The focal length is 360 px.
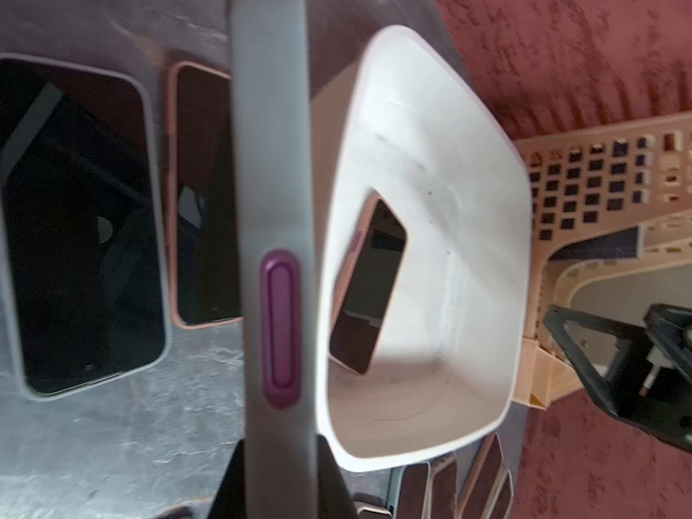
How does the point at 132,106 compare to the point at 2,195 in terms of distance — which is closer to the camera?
the point at 2,195

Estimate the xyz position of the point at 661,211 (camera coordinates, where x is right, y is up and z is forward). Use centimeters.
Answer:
(31.8, 4.8, 43.8)

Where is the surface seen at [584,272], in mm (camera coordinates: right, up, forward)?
(318, -16, 564)

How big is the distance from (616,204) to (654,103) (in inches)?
6.62

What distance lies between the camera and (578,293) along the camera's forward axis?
56.3 cm

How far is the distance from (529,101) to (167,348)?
22.94 inches

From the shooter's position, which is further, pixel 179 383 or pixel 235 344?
pixel 235 344

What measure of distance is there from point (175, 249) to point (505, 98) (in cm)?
54.6

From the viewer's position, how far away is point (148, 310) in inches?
7.33

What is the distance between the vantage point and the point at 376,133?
364mm

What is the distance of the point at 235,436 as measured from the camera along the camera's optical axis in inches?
9.83

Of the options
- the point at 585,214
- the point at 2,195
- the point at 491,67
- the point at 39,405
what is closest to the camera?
the point at 2,195

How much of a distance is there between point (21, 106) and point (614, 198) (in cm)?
54.5

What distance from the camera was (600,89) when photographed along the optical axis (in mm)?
529

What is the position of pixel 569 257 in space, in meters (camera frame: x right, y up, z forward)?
(0.259, 0.004, 0.487)

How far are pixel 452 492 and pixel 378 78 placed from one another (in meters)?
0.494

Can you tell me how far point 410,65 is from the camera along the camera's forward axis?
290 millimetres

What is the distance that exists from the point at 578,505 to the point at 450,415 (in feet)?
1.837

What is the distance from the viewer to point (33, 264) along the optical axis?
5.71 inches

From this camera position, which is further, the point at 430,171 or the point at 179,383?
the point at 430,171

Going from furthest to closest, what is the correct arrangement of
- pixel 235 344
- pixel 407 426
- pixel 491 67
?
pixel 491 67
pixel 407 426
pixel 235 344

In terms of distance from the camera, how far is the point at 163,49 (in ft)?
0.638

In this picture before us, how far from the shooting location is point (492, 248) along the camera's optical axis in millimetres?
495
